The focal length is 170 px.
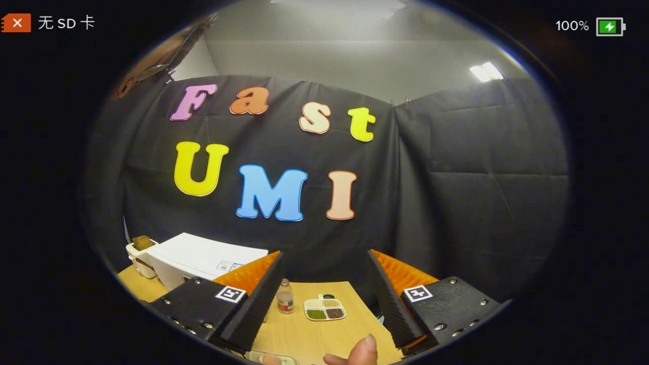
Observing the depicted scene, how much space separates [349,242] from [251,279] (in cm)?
81.6

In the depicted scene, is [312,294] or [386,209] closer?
[312,294]

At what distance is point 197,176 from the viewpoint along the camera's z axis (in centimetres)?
62.9

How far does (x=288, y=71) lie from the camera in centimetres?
88.4

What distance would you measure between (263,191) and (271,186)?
4.6 centimetres

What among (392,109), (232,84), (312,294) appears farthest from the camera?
(392,109)

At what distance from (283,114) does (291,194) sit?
495 mm

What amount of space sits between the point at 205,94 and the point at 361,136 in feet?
3.408

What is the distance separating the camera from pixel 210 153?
655mm

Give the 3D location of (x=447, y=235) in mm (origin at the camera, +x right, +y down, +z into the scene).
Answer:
(564, 256, 555)

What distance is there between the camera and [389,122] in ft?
3.256

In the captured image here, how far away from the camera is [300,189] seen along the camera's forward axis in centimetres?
78.7

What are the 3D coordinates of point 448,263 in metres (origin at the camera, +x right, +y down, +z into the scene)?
(0.567, 0.400, 0.496)

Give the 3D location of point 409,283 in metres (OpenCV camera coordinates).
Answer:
(0.057, 0.075, 0.080)

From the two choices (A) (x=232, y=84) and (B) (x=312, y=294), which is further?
(A) (x=232, y=84)

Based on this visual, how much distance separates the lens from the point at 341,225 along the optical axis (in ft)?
2.730

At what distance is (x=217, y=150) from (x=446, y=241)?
1214mm

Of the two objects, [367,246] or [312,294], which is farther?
[367,246]

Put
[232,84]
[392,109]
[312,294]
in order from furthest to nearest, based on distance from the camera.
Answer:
[392,109]
[232,84]
[312,294]

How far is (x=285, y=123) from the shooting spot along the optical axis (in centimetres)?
78.9

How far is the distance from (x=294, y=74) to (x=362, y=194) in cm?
106.3

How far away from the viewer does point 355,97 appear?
94.9cm

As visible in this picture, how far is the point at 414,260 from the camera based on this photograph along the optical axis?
66.3 cm
